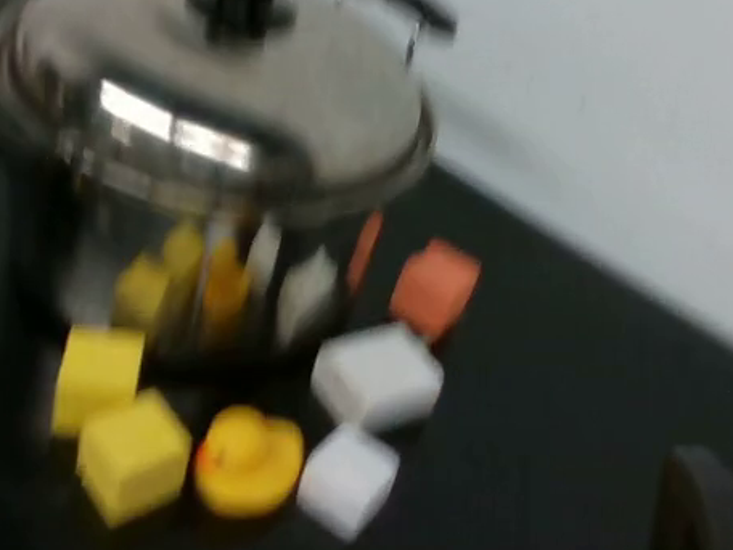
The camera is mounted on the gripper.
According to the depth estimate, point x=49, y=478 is 418 mm from the camera.
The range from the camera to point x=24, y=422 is 438 mm.
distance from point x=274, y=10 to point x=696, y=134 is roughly 295 mm
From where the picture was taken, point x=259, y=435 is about 446 mm away.
